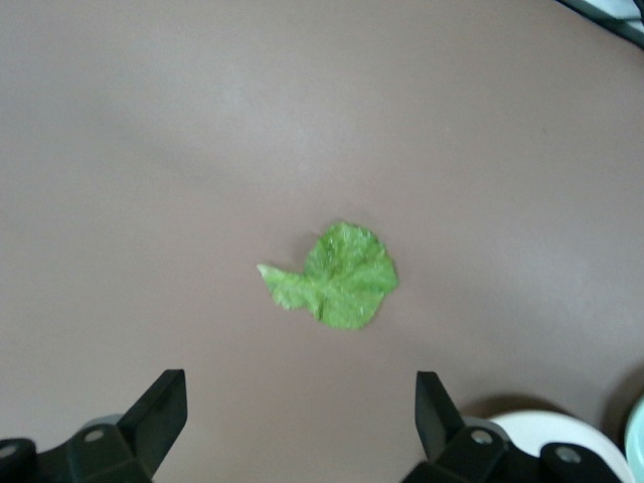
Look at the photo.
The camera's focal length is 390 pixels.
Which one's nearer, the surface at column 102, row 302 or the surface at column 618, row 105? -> the surface at column 618, row 105
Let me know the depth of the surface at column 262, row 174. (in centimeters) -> 48.2 cm
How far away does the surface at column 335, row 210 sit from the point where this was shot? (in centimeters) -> 47.7 cm
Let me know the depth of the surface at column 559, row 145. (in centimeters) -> 43.7 cm
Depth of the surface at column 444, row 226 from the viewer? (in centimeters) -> 46.4 cm
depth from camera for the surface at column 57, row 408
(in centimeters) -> 56.2 cm
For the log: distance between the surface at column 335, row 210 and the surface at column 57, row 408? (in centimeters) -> 49.6 cm
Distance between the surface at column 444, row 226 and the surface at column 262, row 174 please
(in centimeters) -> 23.0 cm
